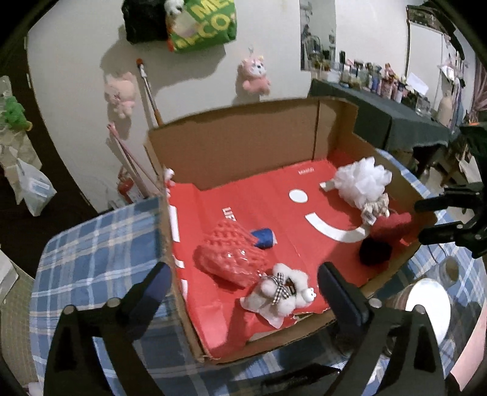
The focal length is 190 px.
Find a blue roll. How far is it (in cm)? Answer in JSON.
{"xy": [266, 237], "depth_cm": 23.6}
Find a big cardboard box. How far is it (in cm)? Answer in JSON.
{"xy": [218, 147], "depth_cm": 27.7}
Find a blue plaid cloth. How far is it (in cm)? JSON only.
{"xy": [93, 261], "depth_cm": 23.9}
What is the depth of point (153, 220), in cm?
29.0
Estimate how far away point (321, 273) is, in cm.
10.4
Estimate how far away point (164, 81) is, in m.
0.790
